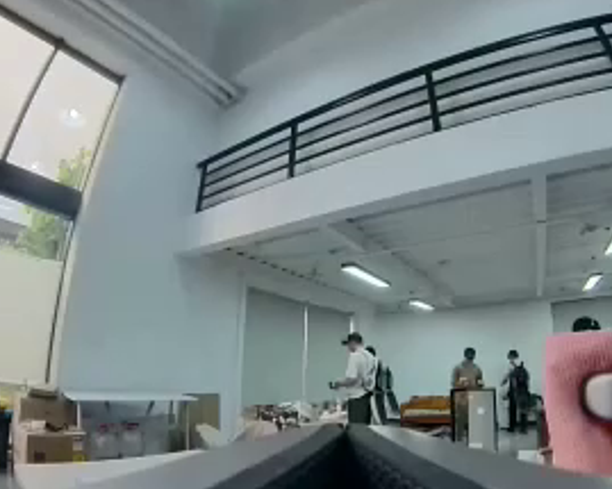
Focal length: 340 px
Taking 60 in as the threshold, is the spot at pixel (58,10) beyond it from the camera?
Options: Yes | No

Yes

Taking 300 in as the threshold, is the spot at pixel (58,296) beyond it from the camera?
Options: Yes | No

No

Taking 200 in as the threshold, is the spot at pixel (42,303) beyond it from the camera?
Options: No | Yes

No

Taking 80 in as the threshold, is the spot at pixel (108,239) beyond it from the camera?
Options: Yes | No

Yes

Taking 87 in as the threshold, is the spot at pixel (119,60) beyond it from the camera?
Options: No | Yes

Yes

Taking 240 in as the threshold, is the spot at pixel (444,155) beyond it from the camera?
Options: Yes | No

No

